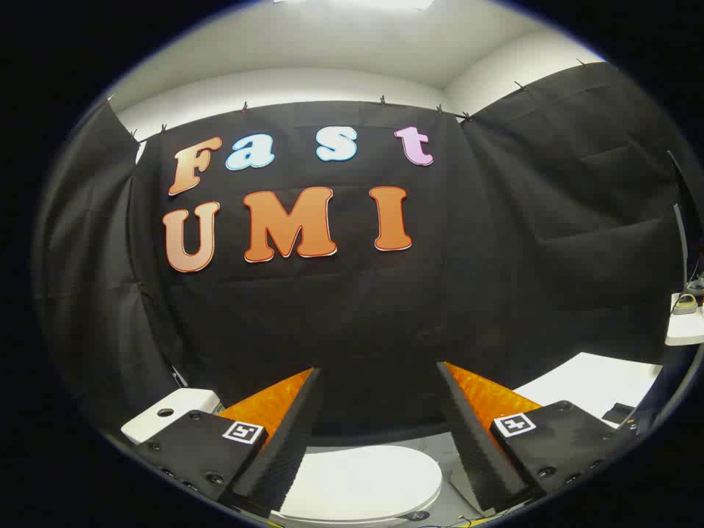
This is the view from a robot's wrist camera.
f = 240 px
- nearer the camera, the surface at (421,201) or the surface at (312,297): the surface at (312,297)
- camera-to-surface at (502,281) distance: 1100 mm
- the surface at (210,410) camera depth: 414 mm
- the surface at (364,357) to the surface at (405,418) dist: 503 mm
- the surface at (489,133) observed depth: 1177 mm
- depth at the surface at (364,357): 985 mm
